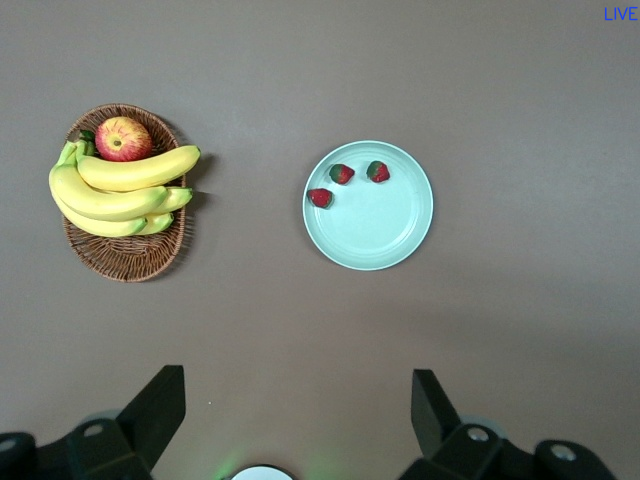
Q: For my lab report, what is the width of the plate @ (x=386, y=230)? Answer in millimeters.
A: About 200 mm
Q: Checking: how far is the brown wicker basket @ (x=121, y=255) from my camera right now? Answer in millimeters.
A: About 647 mm
